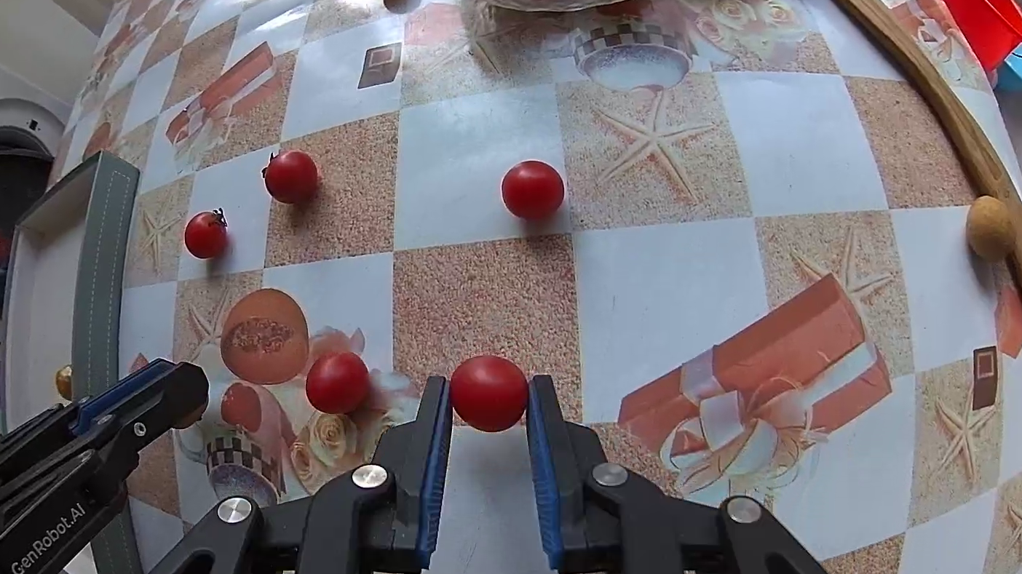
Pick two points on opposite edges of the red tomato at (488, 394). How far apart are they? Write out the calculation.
Real span: about 2.0 cm
Edge pixels: (488, 355), (488, 431)
Span in pixels = 431 - 355 = 76 px
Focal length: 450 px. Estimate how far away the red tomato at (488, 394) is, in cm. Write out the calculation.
Depth = focal length * real span / span in pixels = 450 * 2.0 / 76 = 11.8 cm
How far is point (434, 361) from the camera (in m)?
0.153
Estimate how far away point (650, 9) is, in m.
0.162
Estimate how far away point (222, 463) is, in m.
0.167
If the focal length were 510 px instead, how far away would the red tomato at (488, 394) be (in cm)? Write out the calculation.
Depth = focal length * real span / span in pixels = 510 * 2.0 / 76 = 13.4 cm
